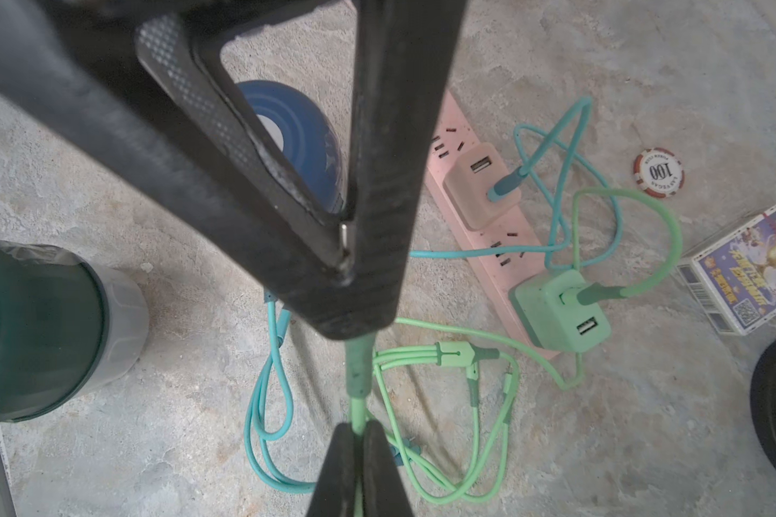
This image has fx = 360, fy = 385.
Set the gripper width for the red-and-white chip at (656, 164): how wide is it? No need to be exact. Write numbers in words.
Answer:
four centimetres
How far away from the viewer does the red-and-white chip at (656, 164) sit? No need to be exact. Write numbers in words.
Answer:
thirty-one centimetres
